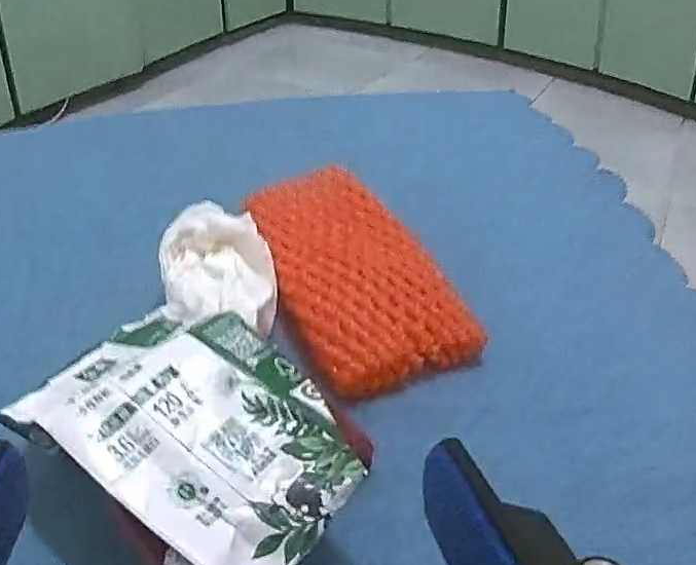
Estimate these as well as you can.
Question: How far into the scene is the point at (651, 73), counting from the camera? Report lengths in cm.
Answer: 192.8 cm

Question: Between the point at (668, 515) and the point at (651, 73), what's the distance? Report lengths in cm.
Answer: 212.8 cm

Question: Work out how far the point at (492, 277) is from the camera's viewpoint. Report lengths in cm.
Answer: 30.0 cm

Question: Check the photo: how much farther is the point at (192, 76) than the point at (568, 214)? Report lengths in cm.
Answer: 165.8 cm

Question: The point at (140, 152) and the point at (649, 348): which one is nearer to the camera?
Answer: the point at (649, 348)

